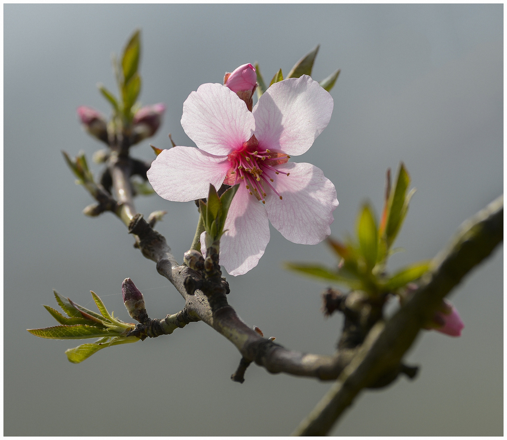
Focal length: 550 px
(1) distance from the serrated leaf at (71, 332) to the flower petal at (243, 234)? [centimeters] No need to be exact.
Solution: 4 cm
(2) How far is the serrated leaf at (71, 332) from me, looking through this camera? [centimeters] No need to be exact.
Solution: 11 cm
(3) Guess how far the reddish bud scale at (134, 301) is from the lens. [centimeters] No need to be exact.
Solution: 12 cm
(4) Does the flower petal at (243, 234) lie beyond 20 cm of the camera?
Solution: no
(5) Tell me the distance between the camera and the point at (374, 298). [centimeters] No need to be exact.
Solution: 8 cm
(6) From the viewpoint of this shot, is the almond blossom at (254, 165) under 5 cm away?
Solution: no
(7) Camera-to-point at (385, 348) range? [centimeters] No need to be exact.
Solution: 7 cm
